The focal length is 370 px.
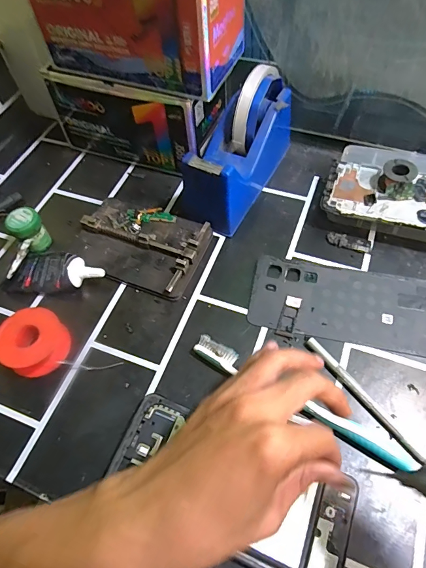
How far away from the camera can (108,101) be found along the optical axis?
41.1 centimetres

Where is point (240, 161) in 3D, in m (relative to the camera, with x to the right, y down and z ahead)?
(0.027, -0.124, 0.377)

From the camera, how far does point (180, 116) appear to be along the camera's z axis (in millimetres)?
367

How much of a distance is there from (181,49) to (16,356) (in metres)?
0.289

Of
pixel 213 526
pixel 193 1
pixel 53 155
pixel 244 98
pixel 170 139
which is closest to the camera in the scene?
pixel 213 526

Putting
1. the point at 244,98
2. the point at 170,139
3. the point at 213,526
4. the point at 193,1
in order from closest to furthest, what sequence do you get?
the point at 213,526 < the point at 193,1 < the point at 244,98 < the point at 170,139

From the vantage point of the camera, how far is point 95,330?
33.7 cm

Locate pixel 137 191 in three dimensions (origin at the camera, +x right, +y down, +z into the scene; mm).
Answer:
(-86, -106, 426)

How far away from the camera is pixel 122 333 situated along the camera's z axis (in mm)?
334

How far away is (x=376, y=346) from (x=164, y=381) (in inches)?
7.10

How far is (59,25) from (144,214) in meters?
0.185

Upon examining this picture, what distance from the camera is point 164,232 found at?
384 millimetres

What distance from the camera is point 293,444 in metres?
0.180

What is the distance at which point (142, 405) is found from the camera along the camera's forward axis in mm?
292

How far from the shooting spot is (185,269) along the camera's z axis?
348 millimetres

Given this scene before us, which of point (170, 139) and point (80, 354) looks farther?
point (170, 139)

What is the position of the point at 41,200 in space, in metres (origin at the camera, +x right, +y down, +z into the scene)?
(-0.196, -0.096, 0.426)

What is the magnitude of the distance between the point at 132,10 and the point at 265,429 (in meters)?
0.328

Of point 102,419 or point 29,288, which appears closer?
point 102,419

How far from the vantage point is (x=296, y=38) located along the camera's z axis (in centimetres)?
36.4

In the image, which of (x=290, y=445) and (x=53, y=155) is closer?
(x=290, y=445)

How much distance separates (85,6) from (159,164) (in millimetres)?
155

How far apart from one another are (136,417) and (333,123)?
0.416 metres
